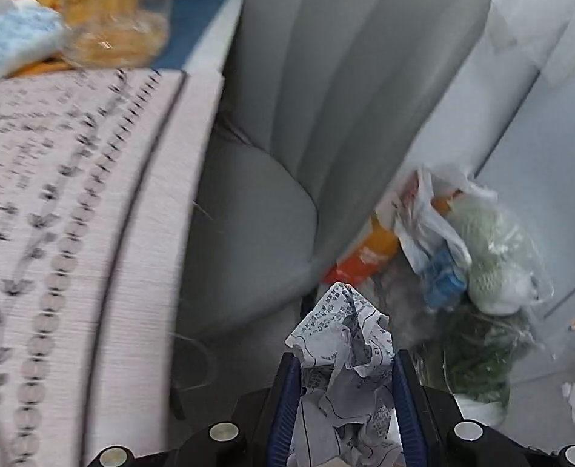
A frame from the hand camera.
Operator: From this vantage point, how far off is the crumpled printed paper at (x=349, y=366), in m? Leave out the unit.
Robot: 0.125
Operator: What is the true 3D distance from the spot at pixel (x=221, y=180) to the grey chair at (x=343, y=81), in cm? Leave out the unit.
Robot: 27.7
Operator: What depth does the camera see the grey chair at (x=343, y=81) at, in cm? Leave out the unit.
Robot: 57.5
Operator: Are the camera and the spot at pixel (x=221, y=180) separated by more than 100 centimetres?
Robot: Nope.
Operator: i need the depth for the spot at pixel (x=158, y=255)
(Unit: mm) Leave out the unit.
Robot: 190
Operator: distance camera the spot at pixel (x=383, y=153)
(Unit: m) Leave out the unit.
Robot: 0.446
